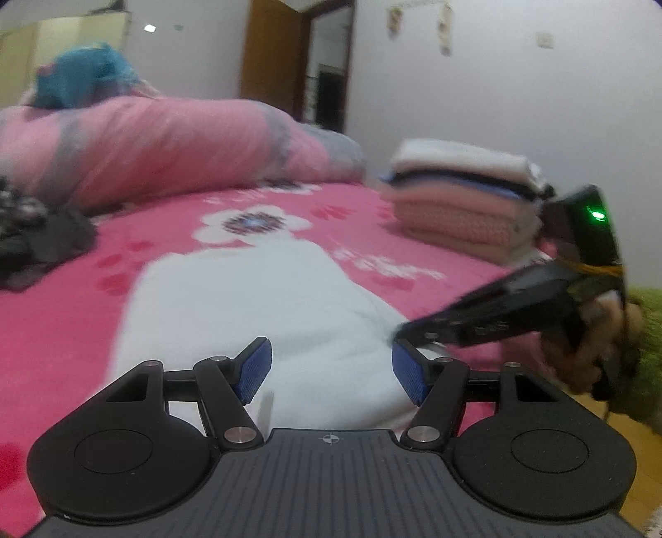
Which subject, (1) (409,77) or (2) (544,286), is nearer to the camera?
(2) (544,286)

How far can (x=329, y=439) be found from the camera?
0.061m

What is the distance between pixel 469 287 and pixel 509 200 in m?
0.178

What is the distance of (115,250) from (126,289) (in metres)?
0.166

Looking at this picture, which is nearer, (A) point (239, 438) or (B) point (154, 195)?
(A) point (239, 438)

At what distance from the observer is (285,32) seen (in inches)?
82.13

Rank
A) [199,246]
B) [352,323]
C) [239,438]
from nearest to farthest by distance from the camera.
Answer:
[239,438] < [352,323] < [199,246]

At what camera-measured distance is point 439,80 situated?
1.440 m

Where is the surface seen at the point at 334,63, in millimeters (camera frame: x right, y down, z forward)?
(23, -1893, 2349)

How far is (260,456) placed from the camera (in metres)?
0.055

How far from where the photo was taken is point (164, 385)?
8.1cm

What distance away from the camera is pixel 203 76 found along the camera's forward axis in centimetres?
199.4

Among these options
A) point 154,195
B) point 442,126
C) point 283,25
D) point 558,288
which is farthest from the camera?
point 283,25

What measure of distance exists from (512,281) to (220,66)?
270.1 cm

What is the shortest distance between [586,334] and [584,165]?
1326 millimetres

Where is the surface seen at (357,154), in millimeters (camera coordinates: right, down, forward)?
(101, -471, 1175)

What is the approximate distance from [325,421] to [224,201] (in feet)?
2.207

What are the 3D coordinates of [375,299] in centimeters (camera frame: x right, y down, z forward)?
(4.3, 2.6, 30.5)

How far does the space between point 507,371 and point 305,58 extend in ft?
10.263

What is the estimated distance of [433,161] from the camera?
1.650 feet

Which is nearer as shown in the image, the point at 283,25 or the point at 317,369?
the point at 317,369

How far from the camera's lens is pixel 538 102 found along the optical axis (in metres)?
1.052

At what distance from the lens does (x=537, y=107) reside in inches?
41.98
